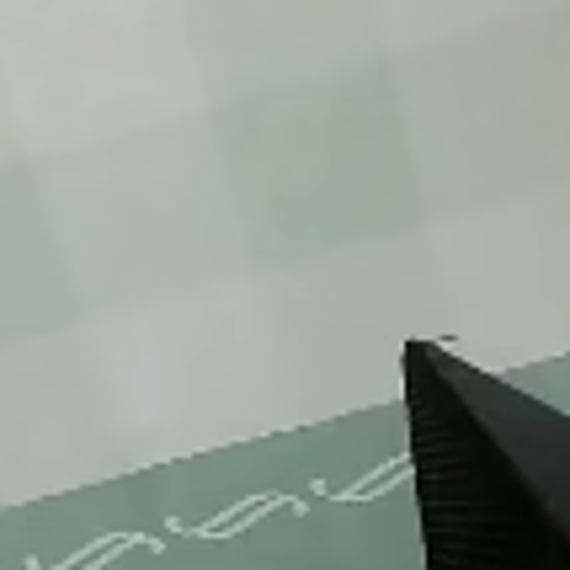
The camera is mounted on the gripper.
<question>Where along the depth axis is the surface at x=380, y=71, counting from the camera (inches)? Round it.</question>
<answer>Roughly 11 inches.</answer>
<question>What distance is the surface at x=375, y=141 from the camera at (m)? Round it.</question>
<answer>Roughly 0.27 meters.</answer>
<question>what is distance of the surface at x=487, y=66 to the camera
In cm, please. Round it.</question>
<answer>Roughly 27 centimeters.</answer>
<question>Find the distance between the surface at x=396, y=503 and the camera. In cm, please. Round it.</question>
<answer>Roughly 31 centimeters.</answer>
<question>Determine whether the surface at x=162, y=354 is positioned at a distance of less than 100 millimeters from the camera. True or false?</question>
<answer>False.</answer>
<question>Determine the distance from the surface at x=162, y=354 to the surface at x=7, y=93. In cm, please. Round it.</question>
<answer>Roughly 7 centimeters.</answer>
